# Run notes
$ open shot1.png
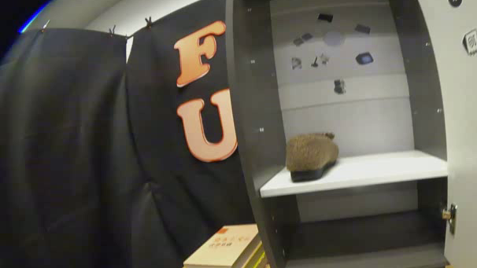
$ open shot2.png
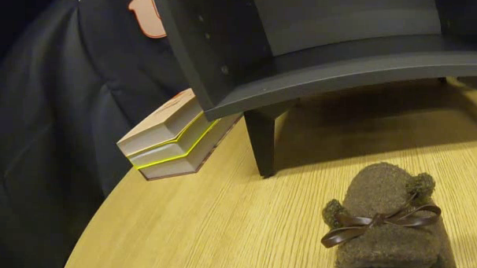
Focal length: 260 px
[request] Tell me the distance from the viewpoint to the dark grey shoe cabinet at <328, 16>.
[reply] about 39.7 centimeters
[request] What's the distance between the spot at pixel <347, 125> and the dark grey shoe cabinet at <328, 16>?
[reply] about 23.3 centimeters
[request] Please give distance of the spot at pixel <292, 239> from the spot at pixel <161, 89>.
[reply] about 76.7 centimeters
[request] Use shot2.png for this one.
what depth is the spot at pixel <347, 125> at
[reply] about 36.1 centimeters
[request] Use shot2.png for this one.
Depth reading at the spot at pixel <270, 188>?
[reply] about 29.8 centimeters
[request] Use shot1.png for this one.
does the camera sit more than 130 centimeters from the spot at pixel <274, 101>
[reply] nope
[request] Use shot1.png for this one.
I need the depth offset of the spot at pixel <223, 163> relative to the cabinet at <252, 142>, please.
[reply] about 48.5 centimeters
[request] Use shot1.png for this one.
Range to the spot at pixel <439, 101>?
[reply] about 35.9 centimeters
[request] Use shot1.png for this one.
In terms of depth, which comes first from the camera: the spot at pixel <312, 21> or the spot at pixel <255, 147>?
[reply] the spot at pixel <255, 147>
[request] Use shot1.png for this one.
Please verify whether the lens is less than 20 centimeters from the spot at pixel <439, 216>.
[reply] nope
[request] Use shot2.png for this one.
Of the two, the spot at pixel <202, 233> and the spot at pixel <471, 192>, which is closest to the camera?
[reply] the spot at pixel <471, 192>
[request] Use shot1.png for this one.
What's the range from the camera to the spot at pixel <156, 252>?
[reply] about 97.9 centimeters
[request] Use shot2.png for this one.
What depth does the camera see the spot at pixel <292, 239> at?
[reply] about 21.1 centimeters
